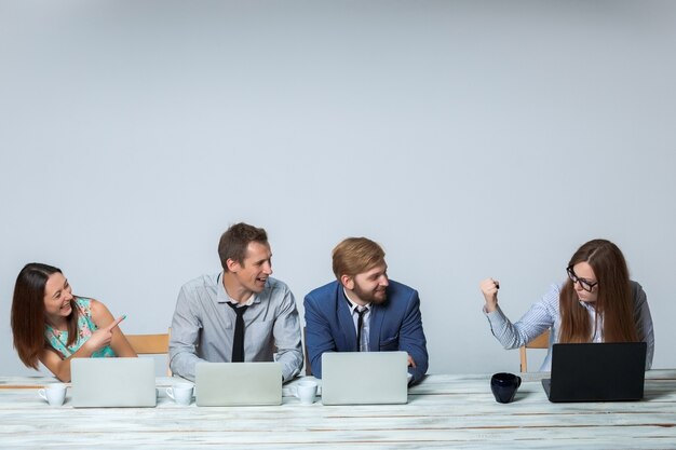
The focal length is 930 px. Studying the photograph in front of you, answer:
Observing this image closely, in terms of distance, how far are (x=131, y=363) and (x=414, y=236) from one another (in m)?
2.52

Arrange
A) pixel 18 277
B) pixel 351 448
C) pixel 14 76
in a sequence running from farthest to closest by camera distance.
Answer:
pixel 14 76, pixel 18 277, pixel 351 448

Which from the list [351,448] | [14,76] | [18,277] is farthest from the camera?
[14,76]

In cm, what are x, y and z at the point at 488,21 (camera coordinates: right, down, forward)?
(81, -110, 502)

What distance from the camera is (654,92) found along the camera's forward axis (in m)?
5.10

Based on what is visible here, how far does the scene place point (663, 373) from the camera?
126 inches

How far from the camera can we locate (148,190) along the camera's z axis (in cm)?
497

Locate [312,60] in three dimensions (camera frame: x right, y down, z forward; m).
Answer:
(-0.13, -0.87, 4.95)

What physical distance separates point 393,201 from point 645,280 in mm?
1462

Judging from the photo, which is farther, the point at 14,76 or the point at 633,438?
the point at 14,76

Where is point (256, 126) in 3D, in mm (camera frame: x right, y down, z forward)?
(-434, -523, 4961)

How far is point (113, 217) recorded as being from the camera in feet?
16.3

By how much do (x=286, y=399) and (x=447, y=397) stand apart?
51cm

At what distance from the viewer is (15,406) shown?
286 centimetres

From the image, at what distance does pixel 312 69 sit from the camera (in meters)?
4.96

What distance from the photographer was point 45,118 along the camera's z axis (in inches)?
194

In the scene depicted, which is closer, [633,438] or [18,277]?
[633,438]

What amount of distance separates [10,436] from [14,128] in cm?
268

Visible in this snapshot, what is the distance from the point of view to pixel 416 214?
5047 mm

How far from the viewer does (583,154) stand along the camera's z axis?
16.6 ft

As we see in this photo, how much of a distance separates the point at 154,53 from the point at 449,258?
1.92m

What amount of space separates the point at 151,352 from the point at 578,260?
1658 mm

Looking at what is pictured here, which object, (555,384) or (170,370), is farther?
(170,370)
